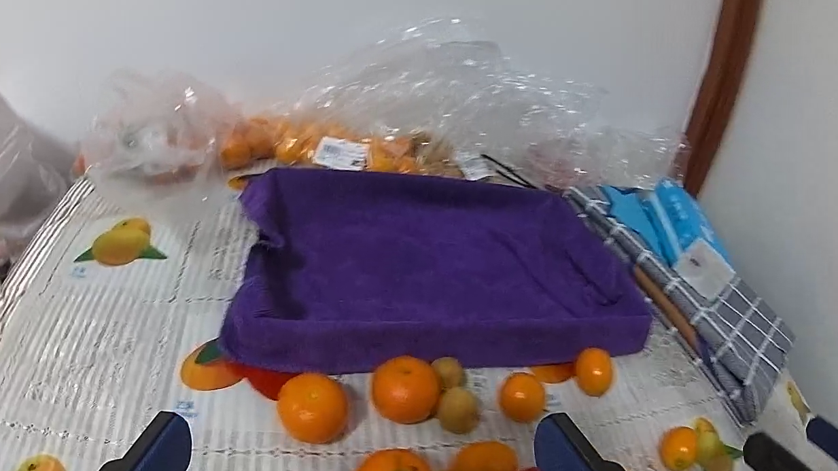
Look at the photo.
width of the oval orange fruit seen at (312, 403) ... 1.5 inches
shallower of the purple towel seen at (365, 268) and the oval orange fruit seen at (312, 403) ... the oval orange fruit
